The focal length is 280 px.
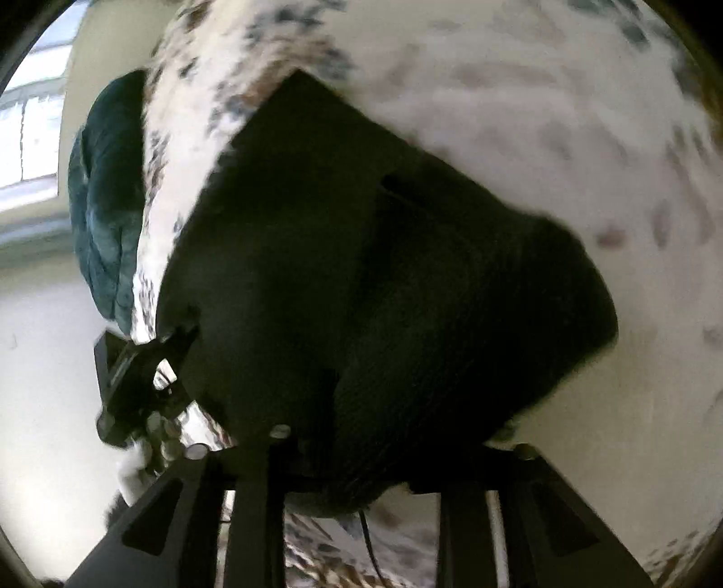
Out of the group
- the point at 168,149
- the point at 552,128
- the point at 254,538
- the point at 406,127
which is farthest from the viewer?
the point at 168,149

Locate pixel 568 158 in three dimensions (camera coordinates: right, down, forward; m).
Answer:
(0.112, -0.080, 0.101)

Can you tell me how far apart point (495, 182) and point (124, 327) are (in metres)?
1.516

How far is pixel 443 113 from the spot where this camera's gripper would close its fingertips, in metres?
0.163

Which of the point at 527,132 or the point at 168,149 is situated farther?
the point at 168,149

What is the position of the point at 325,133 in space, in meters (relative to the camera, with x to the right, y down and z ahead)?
(-0.024, -0.123, 0.168)

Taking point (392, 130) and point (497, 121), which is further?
point (392, 130)

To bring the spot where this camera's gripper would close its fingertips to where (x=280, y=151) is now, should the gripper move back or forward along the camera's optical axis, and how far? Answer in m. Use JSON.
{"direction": "forward", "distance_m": 0.049}

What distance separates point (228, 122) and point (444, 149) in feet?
0.870

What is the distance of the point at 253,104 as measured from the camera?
21.8 cm

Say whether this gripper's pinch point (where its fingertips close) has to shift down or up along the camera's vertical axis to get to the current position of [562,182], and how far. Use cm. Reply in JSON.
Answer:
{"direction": "up", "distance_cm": 10.3}

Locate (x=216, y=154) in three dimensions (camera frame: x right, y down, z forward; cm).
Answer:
(-17.6, -19.0, 27.3)

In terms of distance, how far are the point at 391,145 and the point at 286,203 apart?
77 mm

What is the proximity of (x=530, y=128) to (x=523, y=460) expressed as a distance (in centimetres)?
15.8

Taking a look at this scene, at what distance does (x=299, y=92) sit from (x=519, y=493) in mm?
275

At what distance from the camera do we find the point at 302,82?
177 millimetres

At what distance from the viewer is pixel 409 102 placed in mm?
142

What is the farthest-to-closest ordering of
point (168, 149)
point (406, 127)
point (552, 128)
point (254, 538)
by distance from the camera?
point (168, 149), point (406, 127), point (552, 128), point (254, 538)

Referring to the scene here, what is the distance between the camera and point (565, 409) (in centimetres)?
12.7

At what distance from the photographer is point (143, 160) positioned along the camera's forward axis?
522 millimetres

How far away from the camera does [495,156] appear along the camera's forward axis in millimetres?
126

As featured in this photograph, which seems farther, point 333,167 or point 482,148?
point 333,167

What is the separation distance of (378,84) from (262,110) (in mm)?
115

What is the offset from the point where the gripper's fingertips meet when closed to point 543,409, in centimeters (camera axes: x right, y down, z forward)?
(11.2, 2.5, 0.6)

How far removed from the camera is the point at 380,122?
15.7cm

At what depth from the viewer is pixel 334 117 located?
16.8cm

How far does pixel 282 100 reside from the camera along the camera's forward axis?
7.26 inches
